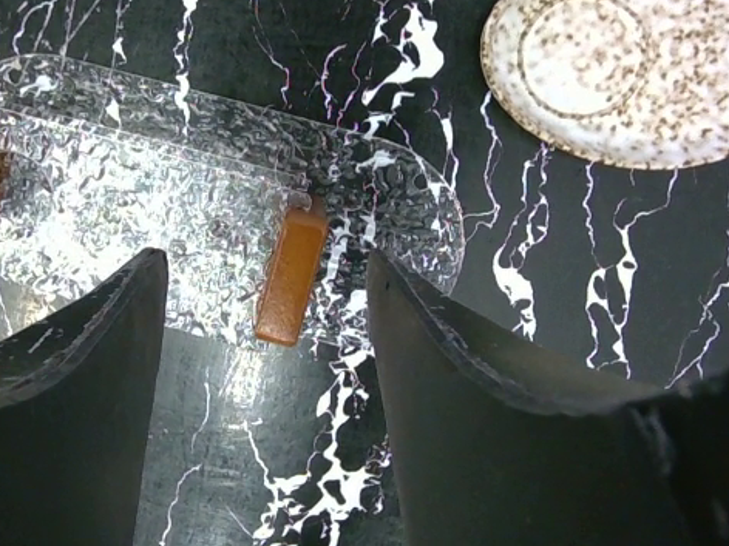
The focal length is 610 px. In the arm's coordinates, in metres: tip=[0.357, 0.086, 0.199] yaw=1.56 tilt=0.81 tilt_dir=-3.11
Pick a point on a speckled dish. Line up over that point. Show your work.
Speckled dish: at (621, 53)
Going straight down, the gripper lands at: (284, 217)
Gap right in the image ≈ 0.176 m
Gap up in the image ≈ 0.079 m
Image right, in the arm's axes = (cos(yaw), sin(yaw)) = (cos(1.56), sin(1.56)) = (0.011, 1.000)
Image up, in the arm's axes = (-sin(yaw), cos(yaw)) = (-1.000, 0.011)
Move = gap right · image right + gap up · image up = 0.176 · (0.011, 1.000) + 0.079 · (-1.000, 0.011) = (-0.077, 0.177) m
Goal = tip + move = (0.357, 0.086) + (-0.077, 0.177) = (0.280, 0.263) m
Length of the move = √((-0.077)² + 0.177²) = 0.193 m
Lined up before the move (within 0.02 m)? 0.193 ≥ 0.02, so no
